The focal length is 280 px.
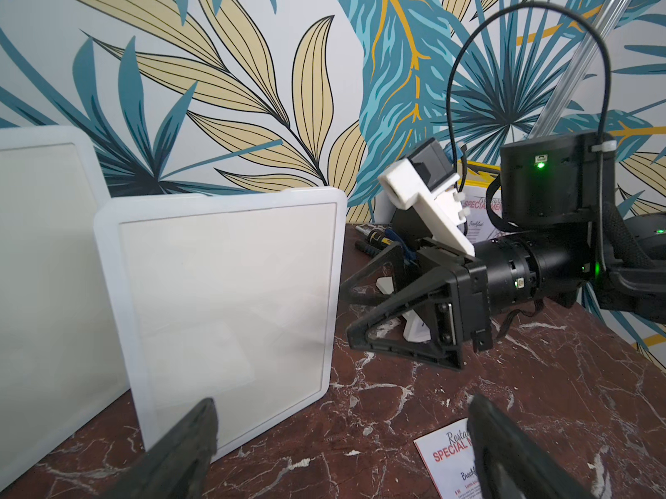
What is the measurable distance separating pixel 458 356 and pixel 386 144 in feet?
1.70

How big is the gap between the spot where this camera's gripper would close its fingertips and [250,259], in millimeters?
129

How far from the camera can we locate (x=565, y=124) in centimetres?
69.8

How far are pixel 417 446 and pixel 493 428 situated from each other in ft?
0.90

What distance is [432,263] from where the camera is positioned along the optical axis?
0.21 meters

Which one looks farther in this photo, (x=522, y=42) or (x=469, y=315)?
(x=522, y=42)

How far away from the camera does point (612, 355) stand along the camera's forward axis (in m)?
0.51

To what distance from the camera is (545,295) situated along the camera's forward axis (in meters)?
0.21

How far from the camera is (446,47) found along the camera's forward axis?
545 mm

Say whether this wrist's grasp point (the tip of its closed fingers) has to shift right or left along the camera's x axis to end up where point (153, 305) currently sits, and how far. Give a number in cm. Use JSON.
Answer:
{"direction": "left", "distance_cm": 10.8}

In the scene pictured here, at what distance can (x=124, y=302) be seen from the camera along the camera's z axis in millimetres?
156

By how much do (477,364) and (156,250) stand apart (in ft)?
1.44

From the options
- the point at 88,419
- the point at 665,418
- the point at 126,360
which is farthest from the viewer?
the point at 665,418

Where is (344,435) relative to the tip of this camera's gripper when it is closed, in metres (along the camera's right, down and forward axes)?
(0.009, 0.133, 0.199)

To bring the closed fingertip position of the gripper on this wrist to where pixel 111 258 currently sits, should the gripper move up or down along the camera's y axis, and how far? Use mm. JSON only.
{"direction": "up", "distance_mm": 46}

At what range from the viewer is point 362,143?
0.59 metres

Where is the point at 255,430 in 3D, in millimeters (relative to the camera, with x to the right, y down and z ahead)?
(-73, 161, 268)

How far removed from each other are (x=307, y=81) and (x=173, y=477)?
20.97 inches

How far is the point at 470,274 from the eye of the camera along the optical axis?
18.4 cm

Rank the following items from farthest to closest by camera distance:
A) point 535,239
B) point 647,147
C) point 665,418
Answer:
point 647,147, point 665,418, point 535,239

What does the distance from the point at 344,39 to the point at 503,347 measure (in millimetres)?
555

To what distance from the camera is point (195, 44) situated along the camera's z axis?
0.41 meters

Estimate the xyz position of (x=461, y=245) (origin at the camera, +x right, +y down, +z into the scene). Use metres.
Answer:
(0.097, -0.003, 0.206)

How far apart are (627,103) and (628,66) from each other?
7.5 cm

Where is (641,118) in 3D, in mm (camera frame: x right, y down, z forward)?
(658, -262, 570)

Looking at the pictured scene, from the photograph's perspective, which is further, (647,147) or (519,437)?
(647,147)
